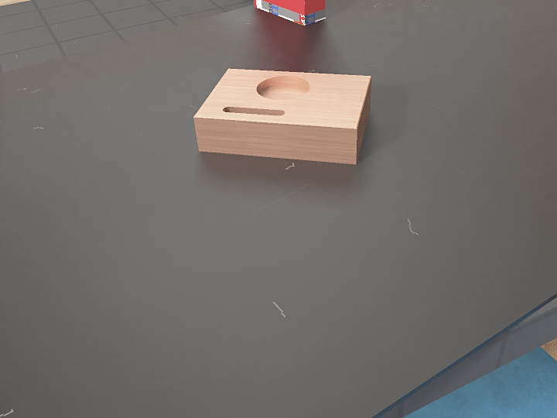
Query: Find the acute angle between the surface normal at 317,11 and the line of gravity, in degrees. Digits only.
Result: 90
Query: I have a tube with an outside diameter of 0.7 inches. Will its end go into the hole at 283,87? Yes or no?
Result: Yes.
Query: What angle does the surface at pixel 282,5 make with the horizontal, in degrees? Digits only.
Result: 90
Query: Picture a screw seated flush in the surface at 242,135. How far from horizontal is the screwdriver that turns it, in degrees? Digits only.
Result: 0
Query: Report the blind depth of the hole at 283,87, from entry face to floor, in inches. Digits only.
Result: 0.2
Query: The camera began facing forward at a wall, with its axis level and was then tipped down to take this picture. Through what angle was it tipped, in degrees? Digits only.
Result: 37
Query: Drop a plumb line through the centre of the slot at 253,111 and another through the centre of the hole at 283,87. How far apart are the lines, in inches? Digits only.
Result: 1.2
